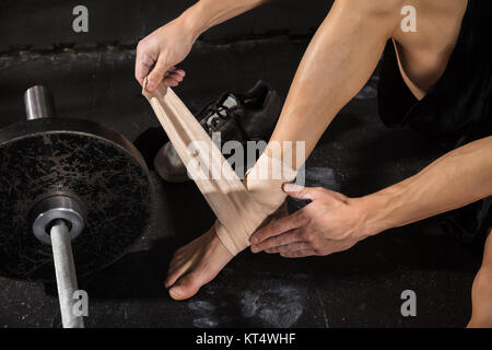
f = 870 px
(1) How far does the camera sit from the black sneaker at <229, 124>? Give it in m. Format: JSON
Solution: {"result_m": 1.53}
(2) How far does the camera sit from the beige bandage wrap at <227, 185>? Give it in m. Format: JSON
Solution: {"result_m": 1.29}
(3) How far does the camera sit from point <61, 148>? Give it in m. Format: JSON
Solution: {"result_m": 1.16}
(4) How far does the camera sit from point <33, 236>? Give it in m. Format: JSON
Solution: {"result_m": 1.24}
